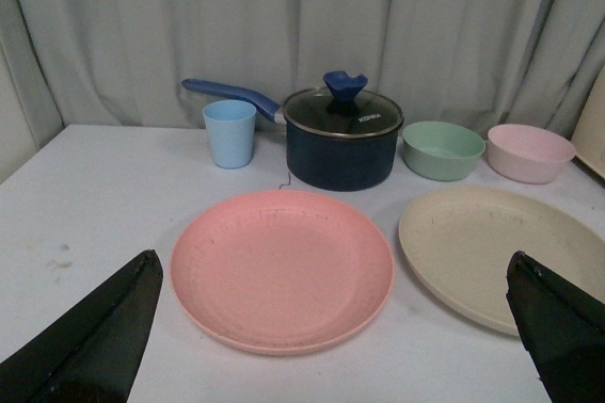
the green bowl seen at <454, 145> measured width: 11 centimetres
closer to camera (the toaster seen at <601, 132> vs the pink plate seen at <281, 271>): the pink plate
closer: the beige plate seen at <461, 232> or the green bowl seen at <454, 145>: the beige plate
distance between the beige plate seen at <461, 232> and the pink plate seen at <281, 271>: 22 centimetres
